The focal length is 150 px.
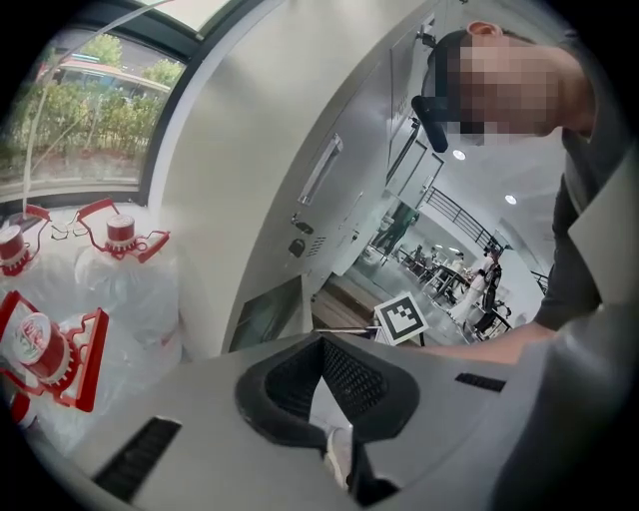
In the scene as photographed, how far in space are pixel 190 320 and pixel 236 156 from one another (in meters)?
0.402

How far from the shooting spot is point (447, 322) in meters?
1.744

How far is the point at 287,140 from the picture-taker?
0.143 m

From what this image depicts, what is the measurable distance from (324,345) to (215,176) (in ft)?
0.841

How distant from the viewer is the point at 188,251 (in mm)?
243

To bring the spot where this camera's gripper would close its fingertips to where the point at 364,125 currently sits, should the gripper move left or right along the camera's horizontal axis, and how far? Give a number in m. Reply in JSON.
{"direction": "right", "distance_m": 0.077}

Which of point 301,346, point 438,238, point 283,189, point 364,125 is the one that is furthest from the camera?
point 438,238

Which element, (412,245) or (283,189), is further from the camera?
(412,245)

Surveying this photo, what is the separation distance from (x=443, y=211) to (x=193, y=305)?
7280 millimetres

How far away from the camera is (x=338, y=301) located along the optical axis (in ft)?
3.864

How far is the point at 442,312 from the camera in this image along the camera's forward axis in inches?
81.33

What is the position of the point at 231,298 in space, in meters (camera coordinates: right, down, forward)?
(-0.137, 0.071, 0.219)

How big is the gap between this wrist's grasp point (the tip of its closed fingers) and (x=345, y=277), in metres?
1.354

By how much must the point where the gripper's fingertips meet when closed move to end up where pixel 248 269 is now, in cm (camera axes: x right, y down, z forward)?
(-10.4, -3.2, 9.3)

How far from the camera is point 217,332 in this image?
26.2cm

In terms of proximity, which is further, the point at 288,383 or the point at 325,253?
the point at 325,253

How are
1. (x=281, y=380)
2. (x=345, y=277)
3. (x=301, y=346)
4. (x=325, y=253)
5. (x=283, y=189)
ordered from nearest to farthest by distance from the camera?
1. (x=281, y=380)
2. (x=301, y=346)
3. (x=283, y=189)
4. (x=325, y=253)
5. (x=345, y=277)

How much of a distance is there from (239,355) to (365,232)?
4.183 ft

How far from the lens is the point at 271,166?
0.155m

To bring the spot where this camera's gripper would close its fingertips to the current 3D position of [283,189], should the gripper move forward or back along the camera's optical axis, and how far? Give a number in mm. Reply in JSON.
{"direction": "forward", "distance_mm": 54}

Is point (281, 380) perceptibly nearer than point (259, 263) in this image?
Yes

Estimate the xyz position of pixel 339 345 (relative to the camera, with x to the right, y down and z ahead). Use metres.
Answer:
(0.015, 0.057, 0.085)

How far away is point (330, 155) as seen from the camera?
0.192 m

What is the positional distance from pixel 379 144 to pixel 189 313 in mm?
646

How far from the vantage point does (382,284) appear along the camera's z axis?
1562 mm

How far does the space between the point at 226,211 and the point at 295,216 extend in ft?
0.326

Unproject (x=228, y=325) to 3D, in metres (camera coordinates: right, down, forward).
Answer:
(-0.165, 0.134, 0.244)
